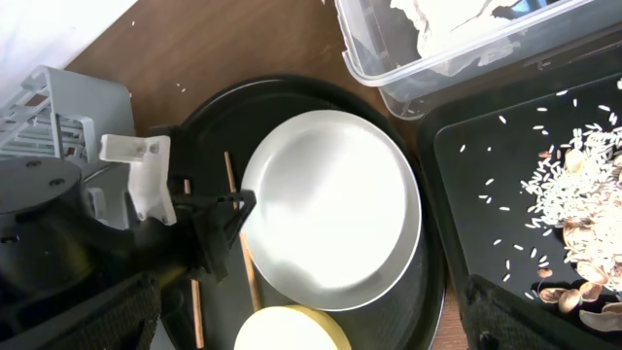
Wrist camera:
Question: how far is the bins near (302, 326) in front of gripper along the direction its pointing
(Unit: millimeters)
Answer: 131 millimeters

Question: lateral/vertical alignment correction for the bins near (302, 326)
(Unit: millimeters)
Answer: left by 6 millimeters; down by 174 millimeters

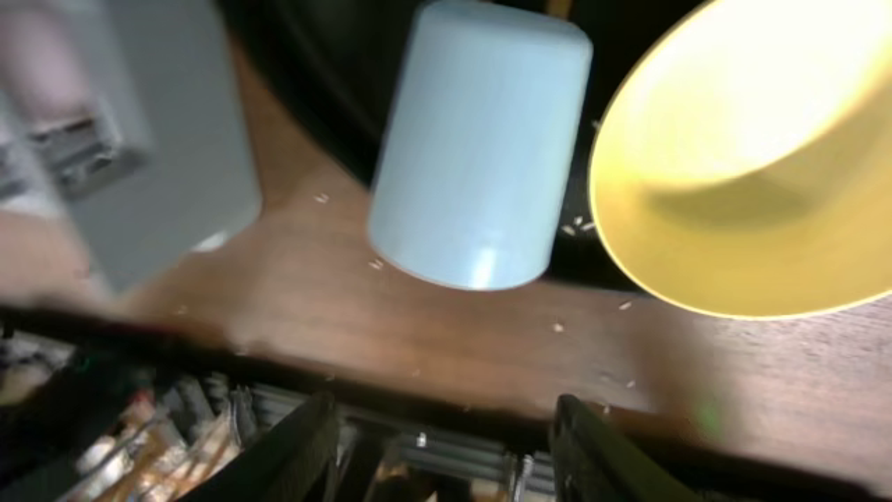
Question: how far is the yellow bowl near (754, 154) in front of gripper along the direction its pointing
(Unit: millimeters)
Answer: 116 millimeters

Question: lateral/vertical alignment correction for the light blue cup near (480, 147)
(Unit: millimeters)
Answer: right by 12 millimeters; up by 41 millimeters

